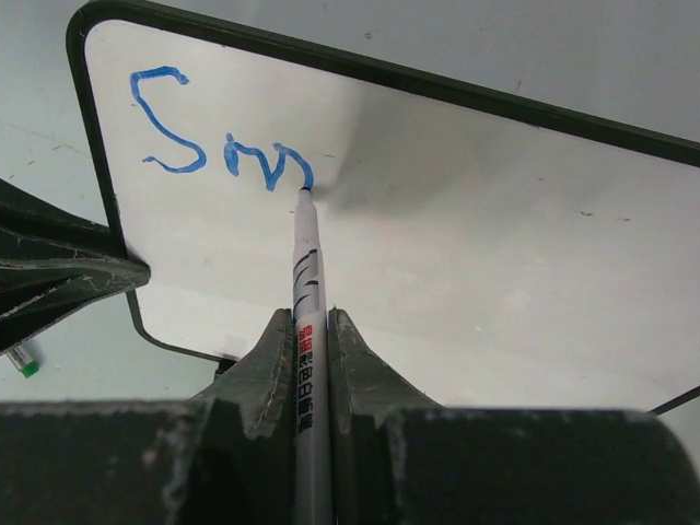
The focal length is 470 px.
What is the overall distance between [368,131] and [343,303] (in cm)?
9.6

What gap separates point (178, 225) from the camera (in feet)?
0.67

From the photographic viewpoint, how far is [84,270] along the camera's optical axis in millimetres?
202

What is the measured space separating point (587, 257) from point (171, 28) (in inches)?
6.71

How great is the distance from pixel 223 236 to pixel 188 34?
8.9 cm

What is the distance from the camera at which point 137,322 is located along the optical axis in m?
0.27

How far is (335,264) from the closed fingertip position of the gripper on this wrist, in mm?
64

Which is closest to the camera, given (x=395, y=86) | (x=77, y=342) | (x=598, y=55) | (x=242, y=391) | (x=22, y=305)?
(x=242, y=391)

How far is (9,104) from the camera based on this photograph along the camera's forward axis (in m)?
0.28

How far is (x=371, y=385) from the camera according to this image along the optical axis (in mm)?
85

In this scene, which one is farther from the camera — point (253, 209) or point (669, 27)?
point (669, 27)

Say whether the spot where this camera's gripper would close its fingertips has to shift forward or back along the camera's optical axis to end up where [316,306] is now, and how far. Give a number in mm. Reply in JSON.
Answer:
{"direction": "back", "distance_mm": 19}

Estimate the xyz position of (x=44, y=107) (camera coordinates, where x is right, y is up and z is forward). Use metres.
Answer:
(-0.197, 0.100, 0.287)

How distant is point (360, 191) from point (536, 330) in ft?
0.38

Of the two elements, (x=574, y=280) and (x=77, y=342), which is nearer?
(x=574, y=280)

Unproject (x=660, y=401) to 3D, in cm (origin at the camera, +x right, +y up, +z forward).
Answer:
(16.3, -7.4, 25.8)

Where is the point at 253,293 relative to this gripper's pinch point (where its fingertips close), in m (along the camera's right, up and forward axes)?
(-0.037, 0.002, 0.086)

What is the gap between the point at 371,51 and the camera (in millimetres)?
311

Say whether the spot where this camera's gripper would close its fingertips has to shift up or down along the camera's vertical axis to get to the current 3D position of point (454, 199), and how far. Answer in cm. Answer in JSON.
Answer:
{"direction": "up", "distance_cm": 4.1}

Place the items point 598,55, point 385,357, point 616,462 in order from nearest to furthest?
point 616,462 < point 385,357 < point 598,55

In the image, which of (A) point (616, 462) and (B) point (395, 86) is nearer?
(A) point (616, 462)

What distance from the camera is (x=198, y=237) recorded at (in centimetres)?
20.7

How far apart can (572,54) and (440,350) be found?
225 mm

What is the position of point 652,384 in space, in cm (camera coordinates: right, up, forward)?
(15.2, -6.2, 24.7)

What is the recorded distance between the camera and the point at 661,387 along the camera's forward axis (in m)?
0.25

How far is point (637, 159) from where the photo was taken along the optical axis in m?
0.16

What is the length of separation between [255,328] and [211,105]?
136 millimetres
